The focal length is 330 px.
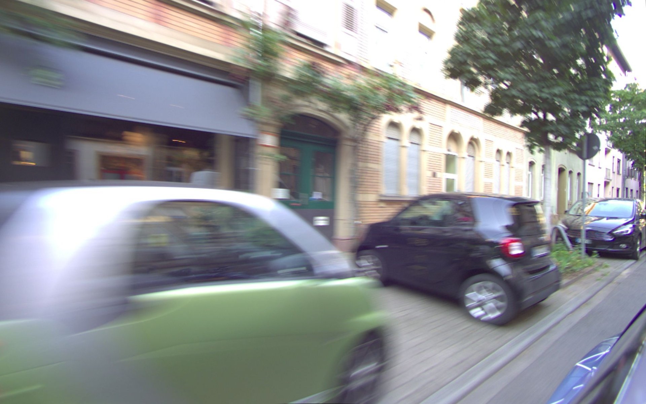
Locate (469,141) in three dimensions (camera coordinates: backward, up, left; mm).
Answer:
(-13098, 2152, -5926)

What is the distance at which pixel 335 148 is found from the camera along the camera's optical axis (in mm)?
8421

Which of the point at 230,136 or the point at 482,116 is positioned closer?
the point at 230,136

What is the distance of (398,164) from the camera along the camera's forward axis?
33.2ft

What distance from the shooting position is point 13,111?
4945 mm

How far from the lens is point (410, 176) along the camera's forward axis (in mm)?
10593

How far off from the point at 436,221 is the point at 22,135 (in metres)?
6.33

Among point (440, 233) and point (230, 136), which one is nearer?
point (440, 233)

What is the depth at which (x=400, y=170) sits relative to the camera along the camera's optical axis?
10.1 m

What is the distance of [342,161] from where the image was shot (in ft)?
27.4

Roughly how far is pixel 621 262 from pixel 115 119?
1104 cm

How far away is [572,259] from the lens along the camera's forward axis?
7425 millimetres

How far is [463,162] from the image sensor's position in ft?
41.0

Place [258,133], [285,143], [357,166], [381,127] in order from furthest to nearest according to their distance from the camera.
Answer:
[381,127]
[357,166]
[285,143]
[258,133]

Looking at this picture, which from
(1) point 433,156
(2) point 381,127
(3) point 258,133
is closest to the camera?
(3) point 258,133

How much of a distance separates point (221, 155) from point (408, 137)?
245 inches

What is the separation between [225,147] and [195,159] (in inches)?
23.5

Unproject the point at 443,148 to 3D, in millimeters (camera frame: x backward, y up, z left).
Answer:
(-11416, 1620, -4257)

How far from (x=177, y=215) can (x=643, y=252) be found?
1212 centimetres

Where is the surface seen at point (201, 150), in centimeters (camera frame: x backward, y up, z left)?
(-632, 86, 222)

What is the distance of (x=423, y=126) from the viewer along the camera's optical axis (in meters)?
10.7

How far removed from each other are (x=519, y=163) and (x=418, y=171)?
26.6ft

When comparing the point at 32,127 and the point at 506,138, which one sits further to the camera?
the point at 506,138
